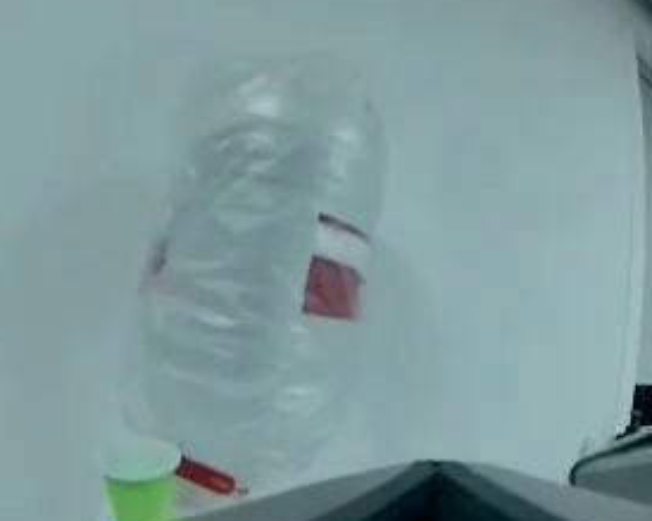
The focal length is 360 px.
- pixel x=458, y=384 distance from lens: 671 millimeters.
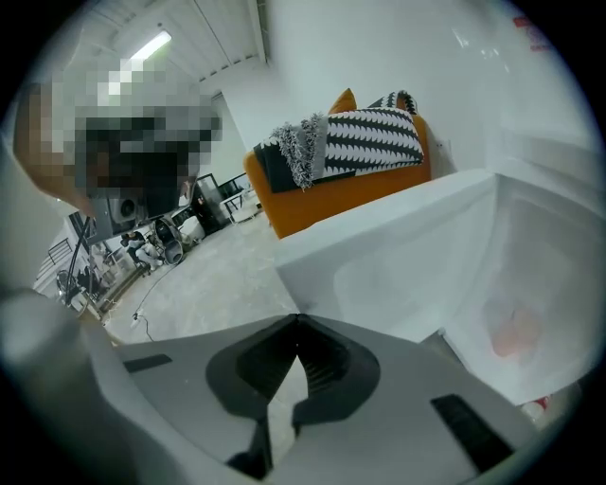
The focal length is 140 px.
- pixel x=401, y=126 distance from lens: 311 millimeters.
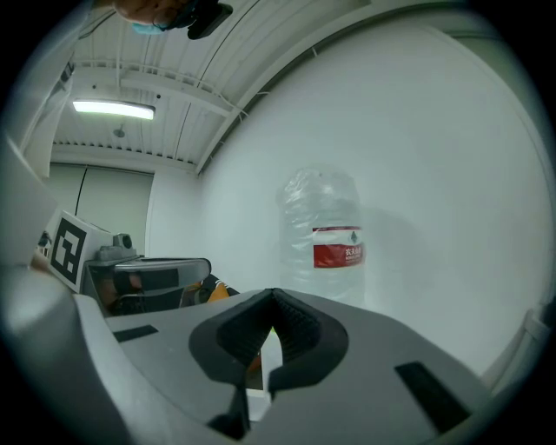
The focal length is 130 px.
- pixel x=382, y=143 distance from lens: 405 millimeters.
